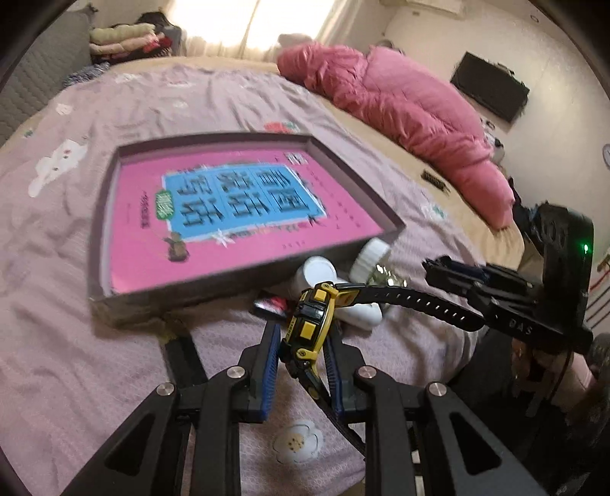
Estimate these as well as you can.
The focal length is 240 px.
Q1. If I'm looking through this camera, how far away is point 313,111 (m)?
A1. Maybe 0.525 meters.

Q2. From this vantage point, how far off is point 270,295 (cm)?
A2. I'd say 18.7 centimeters.

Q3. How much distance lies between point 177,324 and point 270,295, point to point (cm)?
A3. roughly 7.7 centimeters

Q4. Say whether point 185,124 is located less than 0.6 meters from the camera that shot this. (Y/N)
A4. Y

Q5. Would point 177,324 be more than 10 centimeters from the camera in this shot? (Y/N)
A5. Y

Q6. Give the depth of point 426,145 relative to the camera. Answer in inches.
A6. 24.7 inches from the camera.

